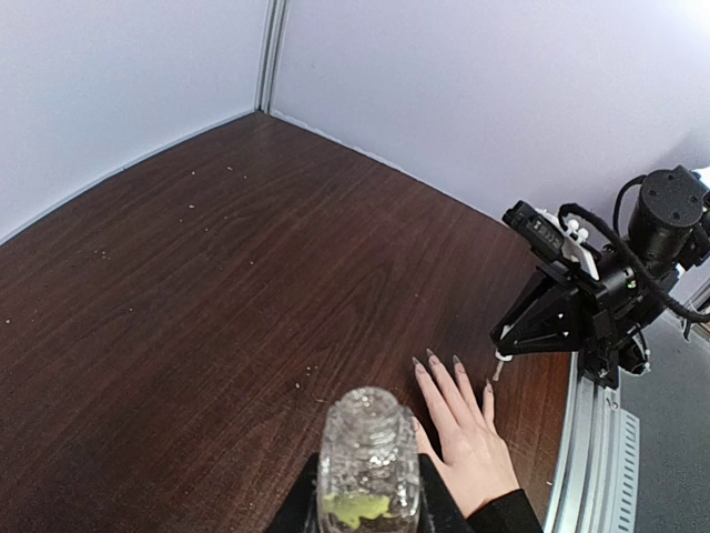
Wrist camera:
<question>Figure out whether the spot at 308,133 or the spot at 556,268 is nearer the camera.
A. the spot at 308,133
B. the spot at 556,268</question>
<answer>B</answer>
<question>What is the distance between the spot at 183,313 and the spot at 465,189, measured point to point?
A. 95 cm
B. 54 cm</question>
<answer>B</answer>
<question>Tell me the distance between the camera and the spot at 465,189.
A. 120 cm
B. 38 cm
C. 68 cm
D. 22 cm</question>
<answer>C</answer>
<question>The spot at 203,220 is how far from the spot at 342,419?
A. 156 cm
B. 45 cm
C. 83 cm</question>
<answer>B</answer>
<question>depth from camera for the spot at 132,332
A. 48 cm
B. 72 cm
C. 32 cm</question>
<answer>C</answer>
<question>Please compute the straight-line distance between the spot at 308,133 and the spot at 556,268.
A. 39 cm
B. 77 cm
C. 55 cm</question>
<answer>C</answer>
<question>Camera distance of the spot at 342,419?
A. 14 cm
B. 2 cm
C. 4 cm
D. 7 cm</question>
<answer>D</answer>
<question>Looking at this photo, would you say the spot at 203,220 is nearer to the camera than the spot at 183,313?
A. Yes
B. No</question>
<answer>B</answer>
